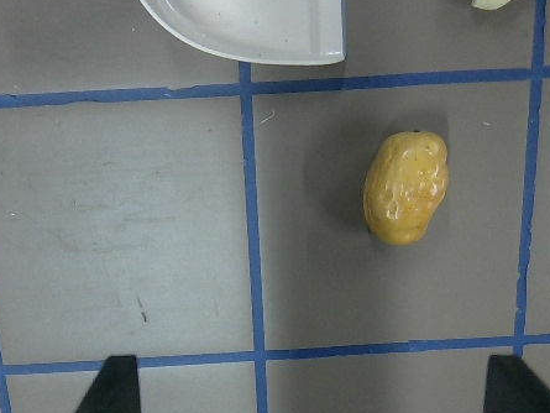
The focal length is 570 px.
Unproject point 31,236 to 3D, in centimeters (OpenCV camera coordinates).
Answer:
(-20.9, 2.6, 48.6)

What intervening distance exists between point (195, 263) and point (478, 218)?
0.249m

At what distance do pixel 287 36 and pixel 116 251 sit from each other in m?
0.229

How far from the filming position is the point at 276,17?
0.466 meters

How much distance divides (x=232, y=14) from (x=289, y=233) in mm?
185

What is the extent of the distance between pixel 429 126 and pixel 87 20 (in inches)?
11.63

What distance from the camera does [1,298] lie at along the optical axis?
49.0 cm

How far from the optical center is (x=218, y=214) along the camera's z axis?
1.608 ft

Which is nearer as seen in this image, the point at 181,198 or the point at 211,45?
the point at 211,45

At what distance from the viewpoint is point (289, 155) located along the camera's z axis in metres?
0.488

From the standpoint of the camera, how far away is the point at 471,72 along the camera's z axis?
0.486 meters

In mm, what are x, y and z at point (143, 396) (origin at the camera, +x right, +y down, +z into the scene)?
(-118, 170, 503)

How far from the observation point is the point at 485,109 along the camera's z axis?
0.491 metres

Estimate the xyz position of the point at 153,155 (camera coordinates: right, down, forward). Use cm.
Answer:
(-10.2, -4.3, 48.3)

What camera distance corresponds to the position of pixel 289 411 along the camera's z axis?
510 mm

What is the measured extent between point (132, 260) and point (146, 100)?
13.6 cm

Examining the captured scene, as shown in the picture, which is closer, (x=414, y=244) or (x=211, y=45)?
(x=211, y=45)

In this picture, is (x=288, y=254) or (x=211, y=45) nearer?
(x=211, y=45)

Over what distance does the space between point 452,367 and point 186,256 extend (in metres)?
0.259

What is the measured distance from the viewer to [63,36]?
0.470 meters

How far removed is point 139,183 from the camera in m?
0.485
